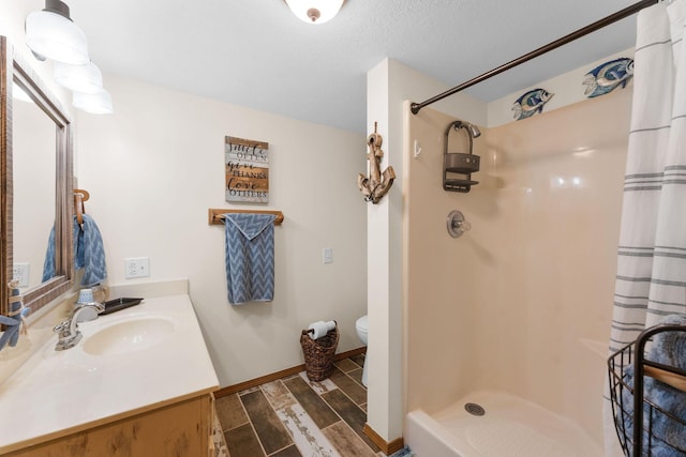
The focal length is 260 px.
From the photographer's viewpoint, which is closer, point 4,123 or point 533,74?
point 4,123

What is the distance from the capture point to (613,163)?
144 centimetres

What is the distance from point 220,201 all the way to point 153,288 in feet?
2.33

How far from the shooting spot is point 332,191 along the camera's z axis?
7.93 feet

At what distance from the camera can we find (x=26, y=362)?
87cm

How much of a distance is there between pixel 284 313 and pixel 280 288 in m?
0.22

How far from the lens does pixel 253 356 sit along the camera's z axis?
206 cm

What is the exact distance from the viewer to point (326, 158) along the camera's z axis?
238cm

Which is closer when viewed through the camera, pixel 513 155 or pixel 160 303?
pixel 160 303

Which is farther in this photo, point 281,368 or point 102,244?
point 281,368

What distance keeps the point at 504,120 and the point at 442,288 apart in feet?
4.33

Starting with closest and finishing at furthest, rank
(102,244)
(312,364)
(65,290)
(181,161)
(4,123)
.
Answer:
(4,123) → (65,290) → (102,244) → (181,161) → (312,364)

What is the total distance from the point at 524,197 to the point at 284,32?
1804 mm

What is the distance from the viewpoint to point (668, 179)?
633mm

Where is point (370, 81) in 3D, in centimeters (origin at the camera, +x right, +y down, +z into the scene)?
(17, -89, 157)

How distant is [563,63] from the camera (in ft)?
4.93

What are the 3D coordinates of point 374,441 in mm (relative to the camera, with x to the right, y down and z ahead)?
(185, 1245, 1506)

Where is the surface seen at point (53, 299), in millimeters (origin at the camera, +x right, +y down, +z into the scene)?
(-1212, 296, 1078)

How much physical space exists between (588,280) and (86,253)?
287 cm

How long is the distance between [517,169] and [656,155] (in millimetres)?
1219

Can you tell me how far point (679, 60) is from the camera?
0.66m

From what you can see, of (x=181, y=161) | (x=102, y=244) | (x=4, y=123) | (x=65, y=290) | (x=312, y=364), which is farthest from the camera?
(x=312, y=364)

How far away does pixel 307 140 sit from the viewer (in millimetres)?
2285
